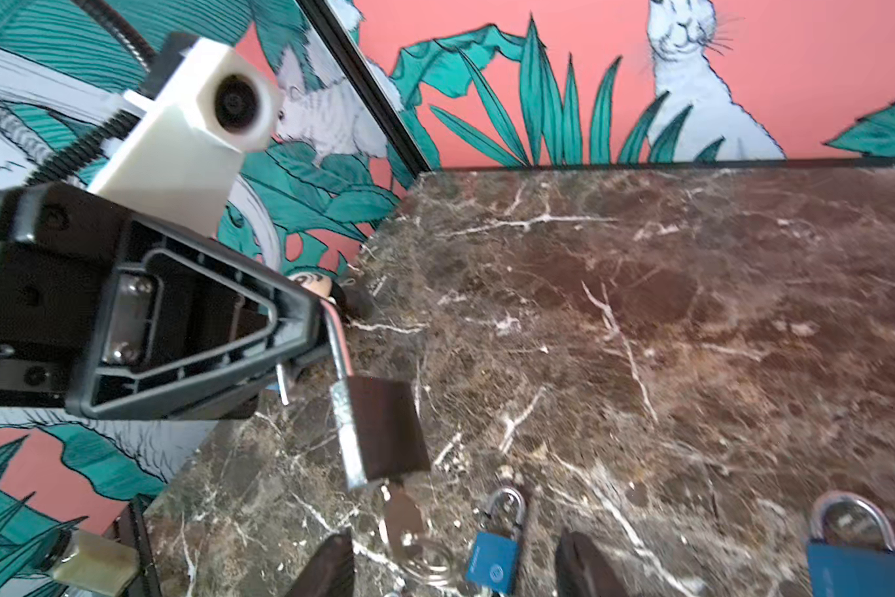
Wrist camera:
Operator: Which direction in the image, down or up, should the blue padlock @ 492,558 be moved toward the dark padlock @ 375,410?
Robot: up
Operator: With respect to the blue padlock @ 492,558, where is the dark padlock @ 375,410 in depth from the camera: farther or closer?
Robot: closer
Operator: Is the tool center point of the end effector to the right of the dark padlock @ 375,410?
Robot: yes
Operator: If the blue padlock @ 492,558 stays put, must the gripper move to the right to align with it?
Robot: yes
